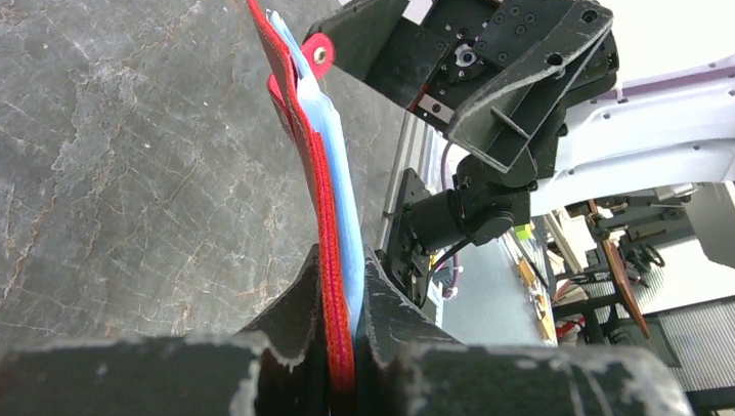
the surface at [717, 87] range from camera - 361 mm.
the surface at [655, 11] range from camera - 622 mm.
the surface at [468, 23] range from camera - 287 mm.
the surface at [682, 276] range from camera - 4274 mm.
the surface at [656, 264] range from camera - 4483 mm.
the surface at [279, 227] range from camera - 352 mm.
